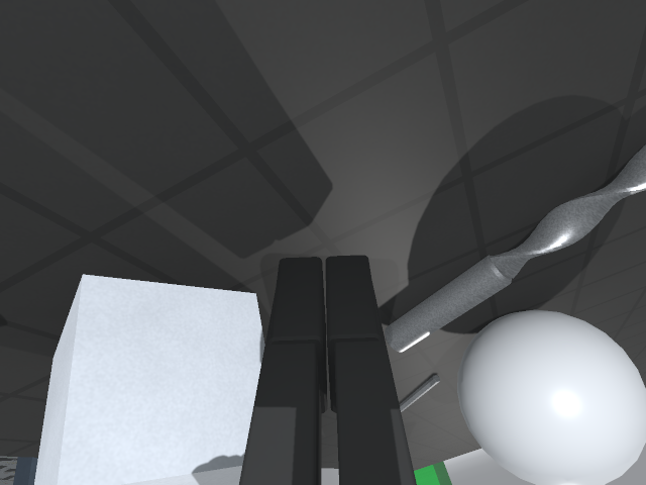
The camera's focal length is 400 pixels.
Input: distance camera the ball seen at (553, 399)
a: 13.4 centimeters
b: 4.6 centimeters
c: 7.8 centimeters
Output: a
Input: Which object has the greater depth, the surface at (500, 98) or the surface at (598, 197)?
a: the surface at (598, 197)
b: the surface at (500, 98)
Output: a
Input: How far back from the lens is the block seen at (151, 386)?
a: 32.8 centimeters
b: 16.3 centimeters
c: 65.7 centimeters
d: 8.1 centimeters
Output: d
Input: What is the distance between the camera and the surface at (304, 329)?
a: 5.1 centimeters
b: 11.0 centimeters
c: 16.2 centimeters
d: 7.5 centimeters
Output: d
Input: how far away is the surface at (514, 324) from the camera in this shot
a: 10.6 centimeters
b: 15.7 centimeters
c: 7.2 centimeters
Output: b
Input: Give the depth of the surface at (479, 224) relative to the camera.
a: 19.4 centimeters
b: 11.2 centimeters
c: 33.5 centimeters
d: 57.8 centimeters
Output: b
